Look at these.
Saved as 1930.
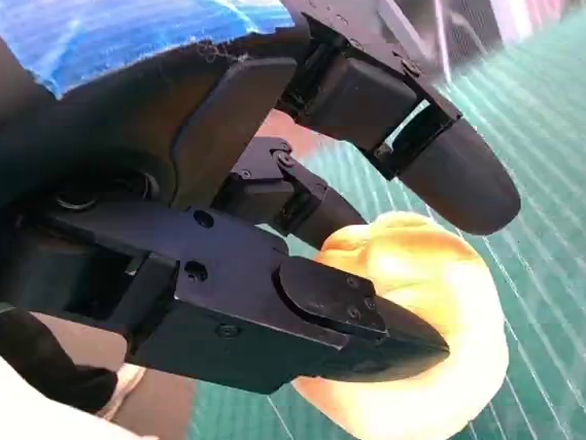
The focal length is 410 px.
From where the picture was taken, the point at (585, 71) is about 25 cm away.
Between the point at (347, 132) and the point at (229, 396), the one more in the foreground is the point at (347, 132).
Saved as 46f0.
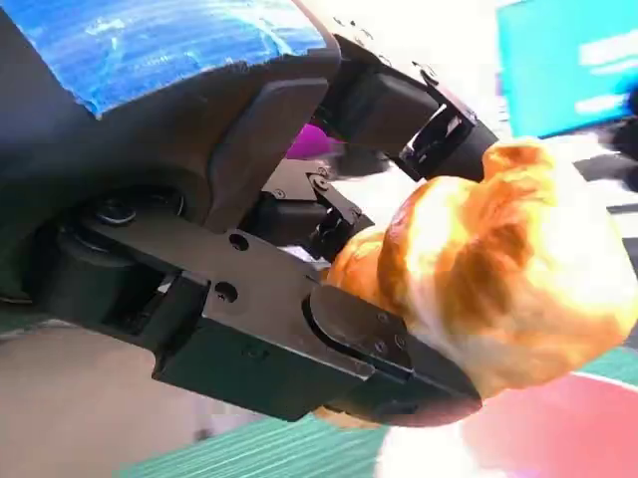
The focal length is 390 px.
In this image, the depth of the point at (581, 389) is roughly 29 cm.
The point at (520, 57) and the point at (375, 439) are 90 cm apart.
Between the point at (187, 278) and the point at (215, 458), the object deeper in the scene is the point at (215, 458).
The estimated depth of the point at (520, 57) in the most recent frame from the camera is 90 cm.
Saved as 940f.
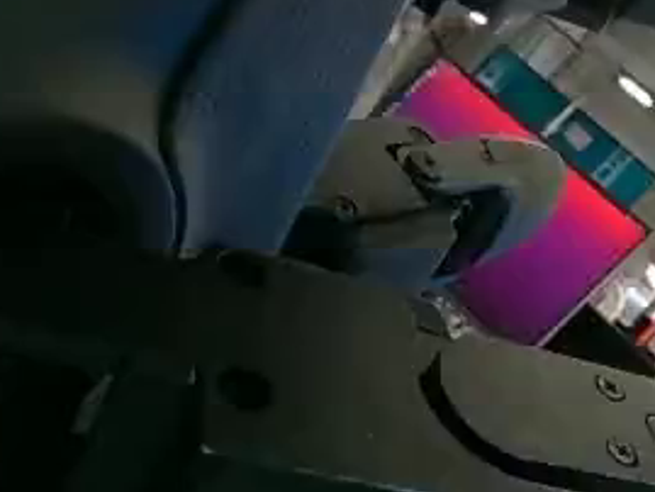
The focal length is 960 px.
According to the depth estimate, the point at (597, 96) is 423 cm from the camera.
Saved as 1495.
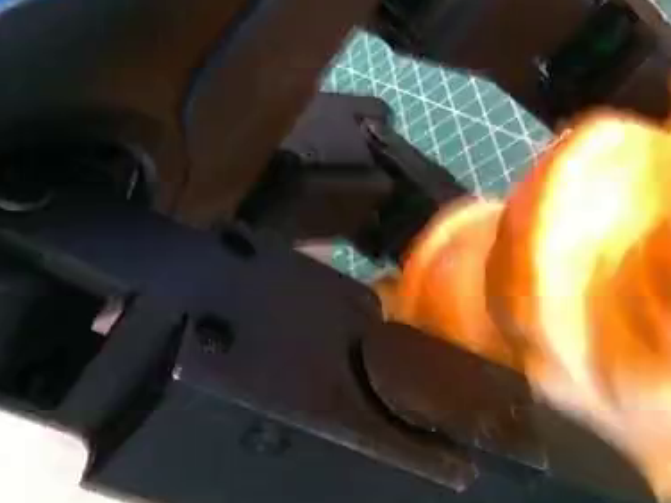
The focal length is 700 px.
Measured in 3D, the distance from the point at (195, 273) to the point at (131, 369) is 1 cm.
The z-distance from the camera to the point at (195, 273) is 7 cm.
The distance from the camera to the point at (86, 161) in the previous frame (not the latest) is 7 cm.
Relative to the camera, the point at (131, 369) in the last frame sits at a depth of 7 cm.
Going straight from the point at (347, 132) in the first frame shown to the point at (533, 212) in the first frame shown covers 14 cm.
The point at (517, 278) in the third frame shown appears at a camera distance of 143 cm.
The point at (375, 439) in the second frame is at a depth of 39 cm.
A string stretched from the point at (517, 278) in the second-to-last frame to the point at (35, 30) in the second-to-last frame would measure 140 cm.
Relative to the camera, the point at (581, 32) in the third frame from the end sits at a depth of 88 cm.
